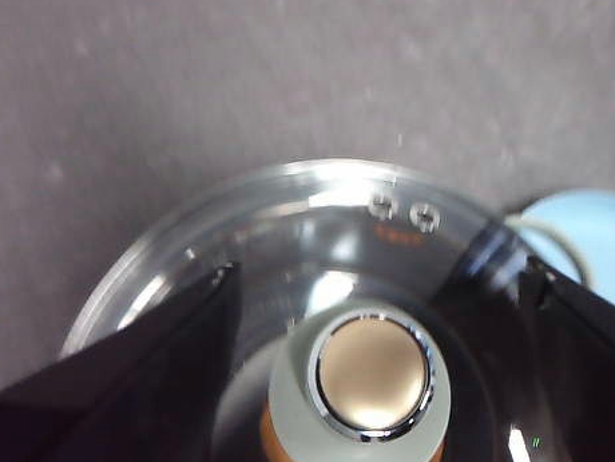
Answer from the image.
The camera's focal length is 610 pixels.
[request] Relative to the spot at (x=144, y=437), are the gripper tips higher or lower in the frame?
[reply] higher
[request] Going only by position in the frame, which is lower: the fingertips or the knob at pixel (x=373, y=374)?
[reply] the knob at pixel (x=373, y=374)
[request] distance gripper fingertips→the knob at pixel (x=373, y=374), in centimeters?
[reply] 9.2
